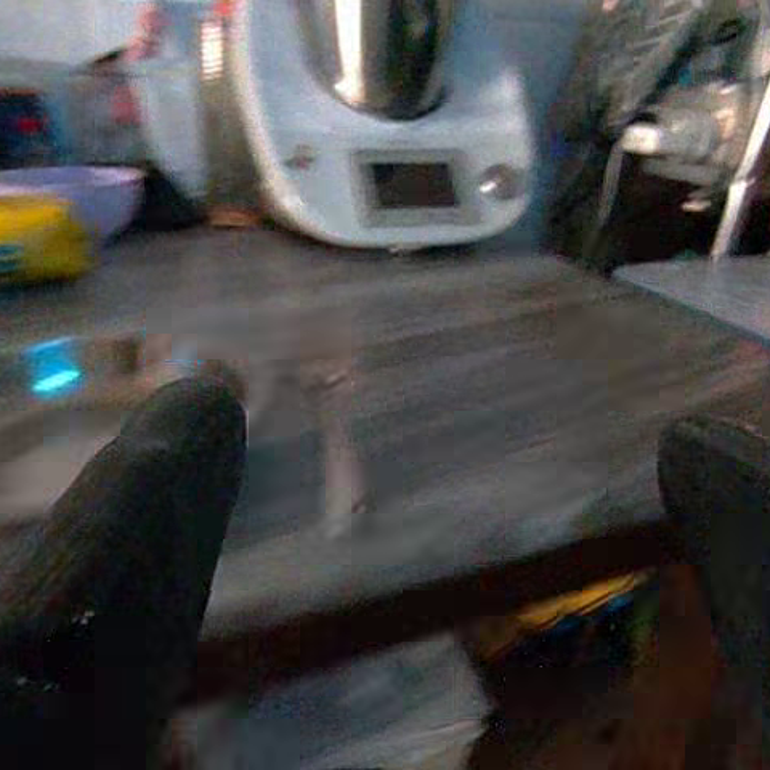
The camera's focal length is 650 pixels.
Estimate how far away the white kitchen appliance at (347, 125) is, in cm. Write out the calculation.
Real size ≈ 29.5 cm
Edges: (243, 125), (531, 125)
Apparent size = 531 - 243 = 288 px
Distance from the camera = focal length · real size / apparent size = 650 · 29.5 / 288 = 66.6 cm
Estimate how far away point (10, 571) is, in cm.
6.1
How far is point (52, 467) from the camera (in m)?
0.265
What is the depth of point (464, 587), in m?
0.271
